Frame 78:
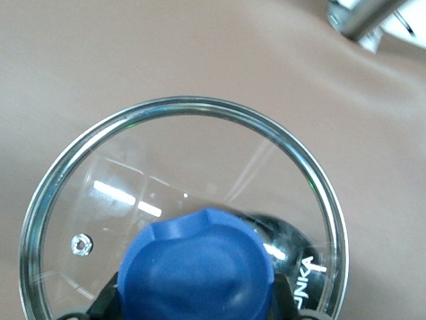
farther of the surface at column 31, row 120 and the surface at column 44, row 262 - The surface at column 31, row 120
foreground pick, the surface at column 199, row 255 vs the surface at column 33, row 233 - The surface at column 199, row 255
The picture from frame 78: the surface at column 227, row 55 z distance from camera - 19 inches
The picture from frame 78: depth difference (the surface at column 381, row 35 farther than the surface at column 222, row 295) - 14 inches
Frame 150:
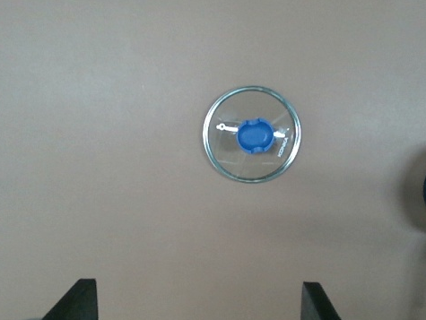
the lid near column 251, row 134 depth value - 23 inches
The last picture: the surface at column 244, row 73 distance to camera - 24 inches
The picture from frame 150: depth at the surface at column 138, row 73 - 24 inches
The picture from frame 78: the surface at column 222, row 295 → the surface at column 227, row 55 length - 16 inches
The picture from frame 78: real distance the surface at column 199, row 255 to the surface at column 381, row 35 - 19 inches
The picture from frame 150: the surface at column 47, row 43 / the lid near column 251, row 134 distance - 15 inches
